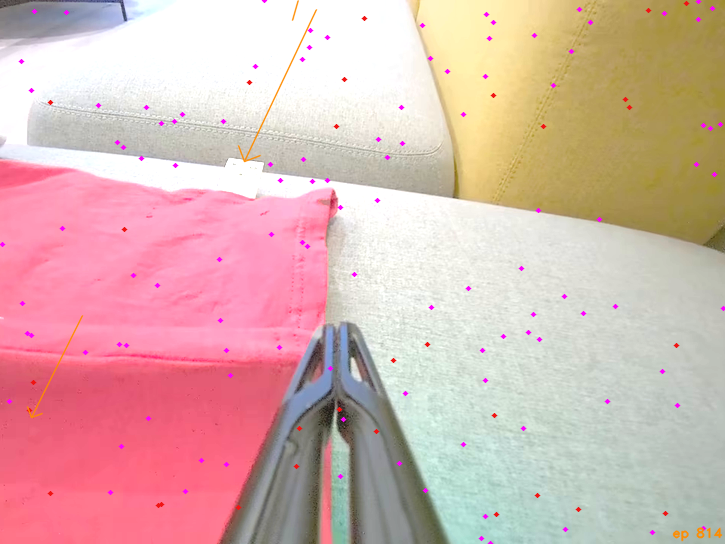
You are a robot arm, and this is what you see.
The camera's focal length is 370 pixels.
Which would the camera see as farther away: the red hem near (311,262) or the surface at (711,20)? the surface at (711,20)
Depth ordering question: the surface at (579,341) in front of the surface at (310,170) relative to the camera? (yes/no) yes
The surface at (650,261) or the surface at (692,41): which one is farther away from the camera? the surface at (692,41)
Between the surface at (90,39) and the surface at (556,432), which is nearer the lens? the surface at (556,432)
